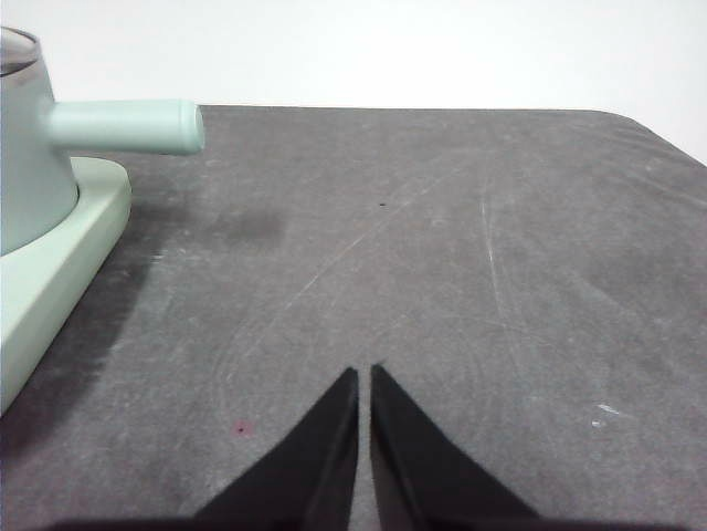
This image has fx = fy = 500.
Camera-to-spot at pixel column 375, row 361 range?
11.5 inches.
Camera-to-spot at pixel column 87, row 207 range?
12.4 inches.
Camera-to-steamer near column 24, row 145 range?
10.4 inches.
